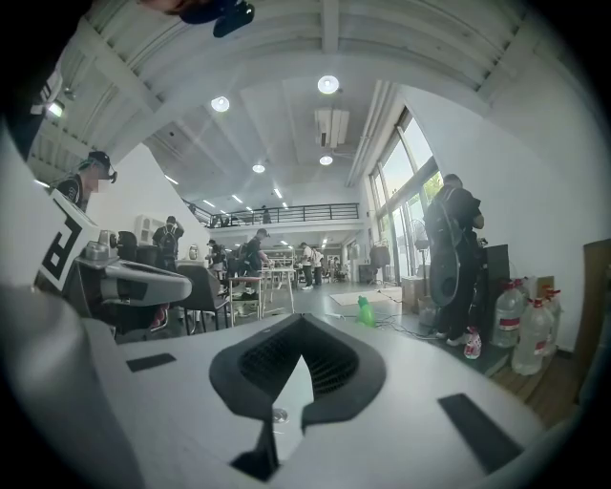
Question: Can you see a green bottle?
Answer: Yes

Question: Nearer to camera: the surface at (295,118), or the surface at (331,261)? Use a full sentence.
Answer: When the surface at (295,118) and the surface at (331,261) are compared by distance to the camera, the closer is the surface at (295,118).

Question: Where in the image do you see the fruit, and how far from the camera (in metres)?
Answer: I'd need a view that shows the fruit, and this one doesn't.

